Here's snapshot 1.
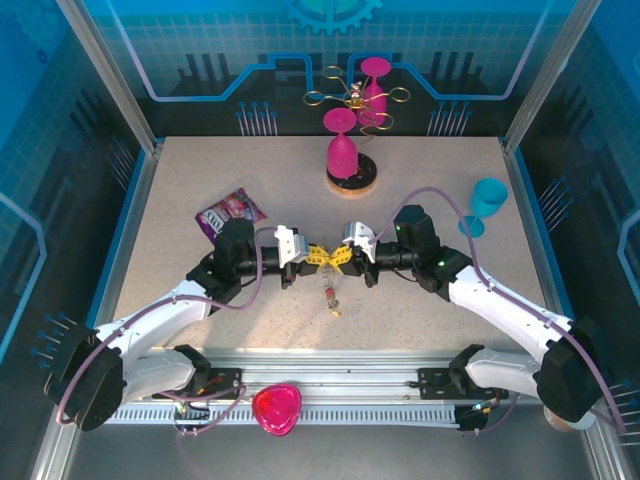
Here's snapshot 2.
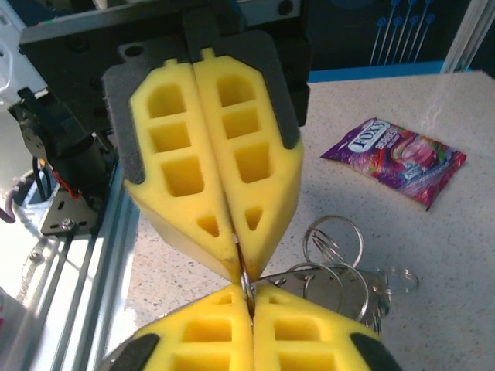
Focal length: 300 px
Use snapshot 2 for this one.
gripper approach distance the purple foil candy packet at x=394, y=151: 344 mm.
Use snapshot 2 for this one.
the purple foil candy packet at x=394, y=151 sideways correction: 206 mm to the right.
